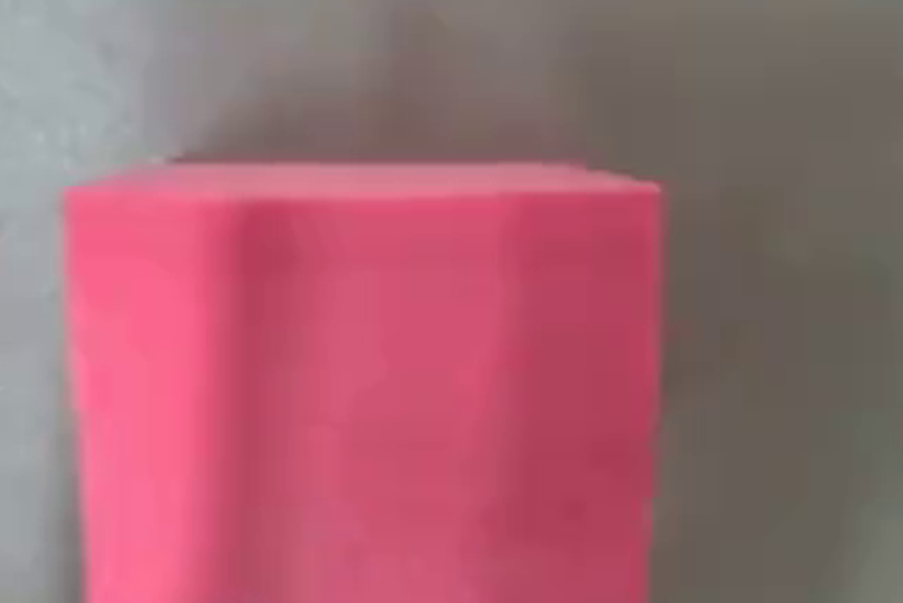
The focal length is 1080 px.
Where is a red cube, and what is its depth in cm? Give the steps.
Location: (362, 384)
Edges: (81, 451), (654, 451)
Span in pixels = 654 − 81 = 573 px
True span ≈ 6.0 cm
Distance = focal length × true span / span in pixels = 1080 × 6.0 / 573 = 11.3 cm
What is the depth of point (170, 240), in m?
0.11
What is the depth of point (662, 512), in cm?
18.5
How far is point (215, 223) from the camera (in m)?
0.11
